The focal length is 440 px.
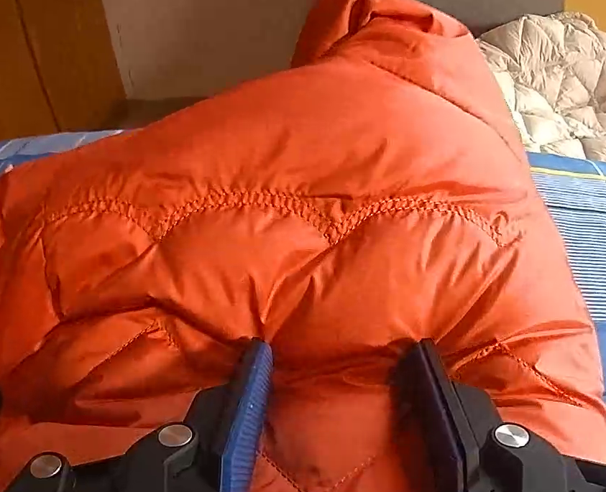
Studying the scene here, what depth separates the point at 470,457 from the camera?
6.9 centimetres

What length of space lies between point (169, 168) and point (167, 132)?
0.02 m

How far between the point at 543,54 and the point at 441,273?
720 millimetres

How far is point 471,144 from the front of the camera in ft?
0.45

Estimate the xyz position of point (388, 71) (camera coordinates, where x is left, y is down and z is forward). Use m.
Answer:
(-0.031, -0.065, 0.153)

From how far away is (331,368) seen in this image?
113mm

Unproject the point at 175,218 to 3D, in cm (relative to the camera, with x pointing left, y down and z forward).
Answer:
(3.7, -0.8, 12.7)

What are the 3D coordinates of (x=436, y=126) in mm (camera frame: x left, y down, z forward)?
(-43, -39, 135)

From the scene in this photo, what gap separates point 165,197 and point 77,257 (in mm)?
33

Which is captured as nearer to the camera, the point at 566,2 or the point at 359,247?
the point at 359,247

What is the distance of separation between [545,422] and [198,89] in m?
1.55

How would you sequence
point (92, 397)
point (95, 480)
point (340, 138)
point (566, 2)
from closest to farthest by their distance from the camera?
point (95, 480) → point (92, 397) → point (340, 138) → point (566, 2)

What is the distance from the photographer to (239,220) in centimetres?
12.5

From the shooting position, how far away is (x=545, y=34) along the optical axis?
62.5 centimetres

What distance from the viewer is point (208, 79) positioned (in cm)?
143.1

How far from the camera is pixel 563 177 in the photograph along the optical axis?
1.027ft

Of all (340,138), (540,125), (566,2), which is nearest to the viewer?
(340,138)

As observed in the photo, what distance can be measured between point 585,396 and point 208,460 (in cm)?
9.6

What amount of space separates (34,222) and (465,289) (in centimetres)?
13.8

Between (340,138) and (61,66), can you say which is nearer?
(340,138)

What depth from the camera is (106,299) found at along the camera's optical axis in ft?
0.38

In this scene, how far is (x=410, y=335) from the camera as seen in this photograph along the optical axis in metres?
0.11

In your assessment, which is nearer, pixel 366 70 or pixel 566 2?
pixel 366 70
